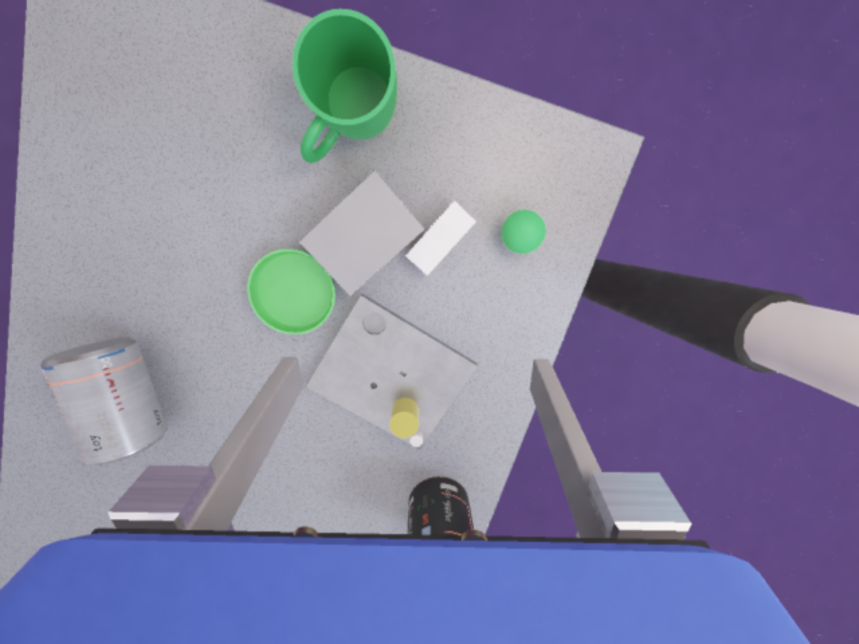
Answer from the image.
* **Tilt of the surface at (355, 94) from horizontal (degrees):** 0
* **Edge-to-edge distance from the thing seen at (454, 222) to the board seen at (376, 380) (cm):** 6
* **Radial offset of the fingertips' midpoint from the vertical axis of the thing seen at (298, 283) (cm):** 13
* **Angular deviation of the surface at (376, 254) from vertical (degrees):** 90
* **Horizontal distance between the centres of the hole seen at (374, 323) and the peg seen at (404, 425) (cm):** 11
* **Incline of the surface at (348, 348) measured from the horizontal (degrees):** 0
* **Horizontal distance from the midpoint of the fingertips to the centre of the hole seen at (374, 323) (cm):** 6
